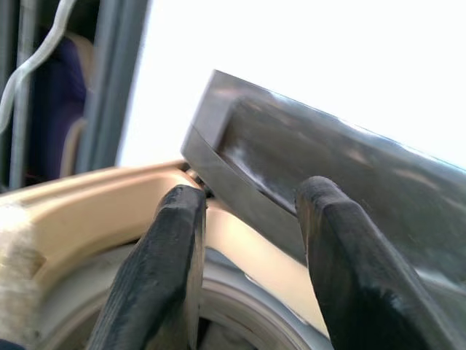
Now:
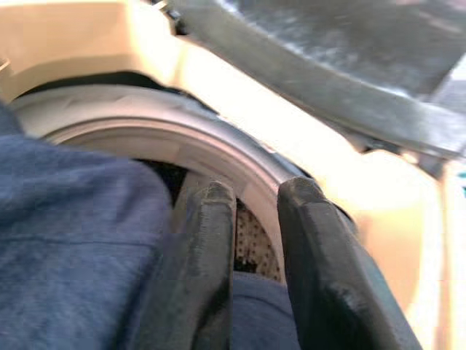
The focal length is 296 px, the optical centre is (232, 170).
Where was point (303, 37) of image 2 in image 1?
hidden
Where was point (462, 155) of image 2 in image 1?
out of view
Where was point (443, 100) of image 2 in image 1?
out of view
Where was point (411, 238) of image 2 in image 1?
out of view
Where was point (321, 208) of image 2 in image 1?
on the gripper
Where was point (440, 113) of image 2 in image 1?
out of view
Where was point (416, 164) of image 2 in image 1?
out of view
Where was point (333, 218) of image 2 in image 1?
on the gripper
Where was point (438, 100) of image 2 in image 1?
out of view
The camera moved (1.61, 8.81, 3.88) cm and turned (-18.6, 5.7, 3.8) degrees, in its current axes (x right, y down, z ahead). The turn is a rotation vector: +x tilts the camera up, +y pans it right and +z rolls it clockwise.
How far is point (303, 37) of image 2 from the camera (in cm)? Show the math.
In image 1: hidden, so can't triangulate
Depth by eye ≈ 31.8 cm
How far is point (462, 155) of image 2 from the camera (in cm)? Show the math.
In image 1: out of view, so can't triangulate
Depth by eye ≈ 26.9 cm
